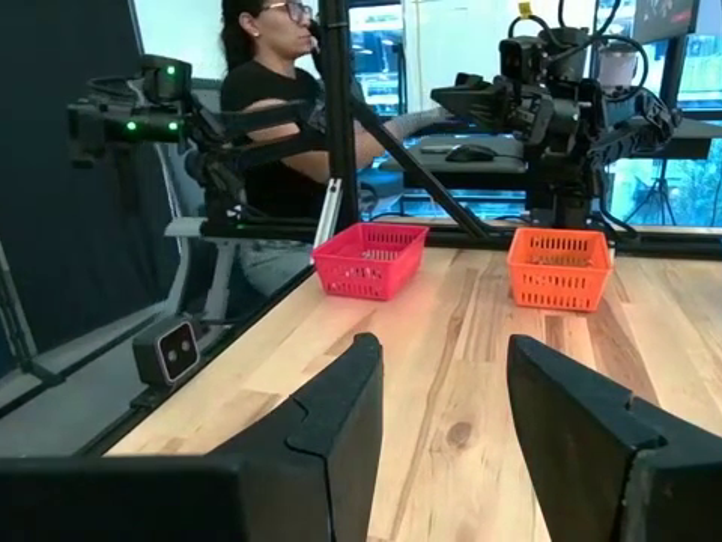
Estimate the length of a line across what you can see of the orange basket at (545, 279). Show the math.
Physical span: about 10.7 cm
Edges: (508, 267), (609, 272)
Apparent span = sqrt((609 - 508)^2 + (272 - 267)^2) = 101 px
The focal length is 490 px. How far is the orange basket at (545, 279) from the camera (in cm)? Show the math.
Depth = focal length * physical span / apparent span = 490 * 10.7 / 101 = 51.9 cm
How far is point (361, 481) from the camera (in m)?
0.076
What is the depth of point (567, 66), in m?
0.613
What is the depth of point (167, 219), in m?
2.630
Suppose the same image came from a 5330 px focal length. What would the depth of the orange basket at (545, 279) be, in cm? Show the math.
Depth = focal length * physical span / apparent span = 5330 * 10.7 / 101 = 564.7 cm
